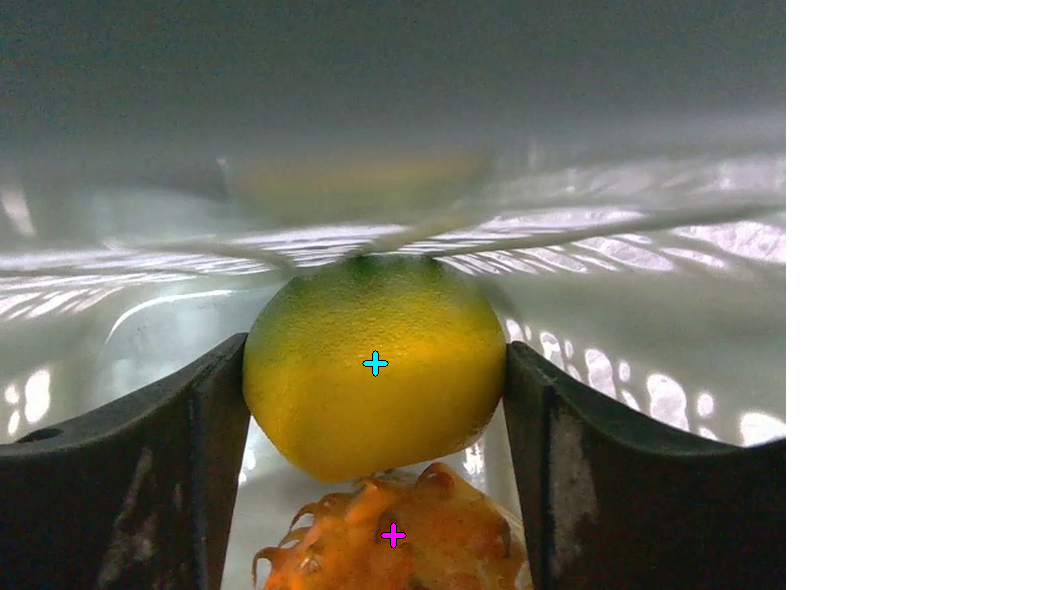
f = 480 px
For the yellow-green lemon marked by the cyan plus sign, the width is 0.07 meters.
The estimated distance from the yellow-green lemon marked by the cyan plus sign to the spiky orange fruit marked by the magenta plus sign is 0.05 meters.
